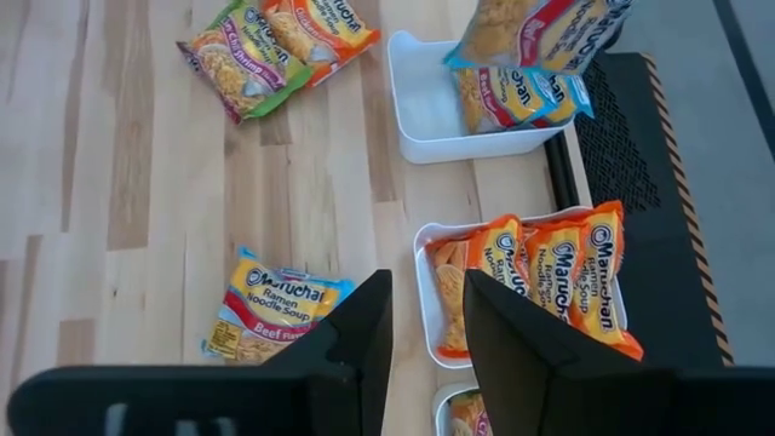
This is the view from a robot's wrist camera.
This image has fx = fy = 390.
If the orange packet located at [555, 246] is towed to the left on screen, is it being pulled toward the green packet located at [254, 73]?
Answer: yes
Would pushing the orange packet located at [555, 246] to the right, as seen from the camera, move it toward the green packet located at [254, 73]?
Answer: no
